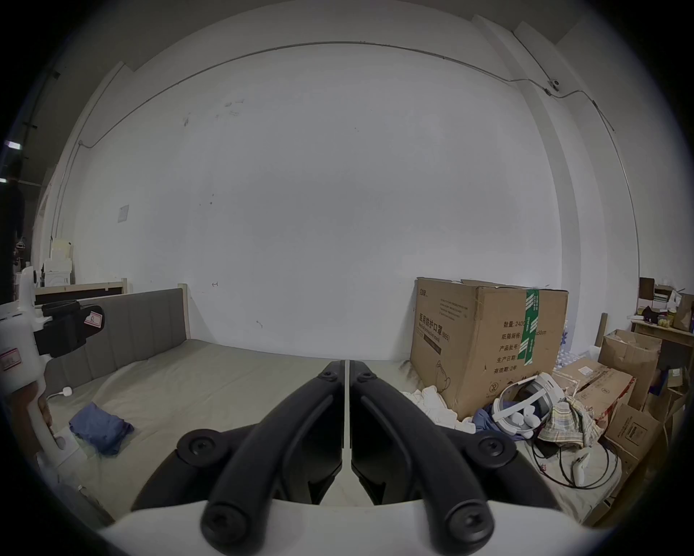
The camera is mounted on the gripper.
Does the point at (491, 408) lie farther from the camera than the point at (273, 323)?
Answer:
No.
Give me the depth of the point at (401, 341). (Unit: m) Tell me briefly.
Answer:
1.164 meters from the camera.
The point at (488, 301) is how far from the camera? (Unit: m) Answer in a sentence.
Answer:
Its depth is about 0.526 meters.
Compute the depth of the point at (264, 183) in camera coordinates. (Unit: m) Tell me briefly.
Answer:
Depth: 1.131 meters.
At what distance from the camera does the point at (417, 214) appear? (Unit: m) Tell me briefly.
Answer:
Maybe 1.127 meters.
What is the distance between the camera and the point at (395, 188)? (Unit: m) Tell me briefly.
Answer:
Close to 1.122 meters.
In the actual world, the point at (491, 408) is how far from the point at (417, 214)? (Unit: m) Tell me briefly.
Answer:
About 1.038 meters apart.
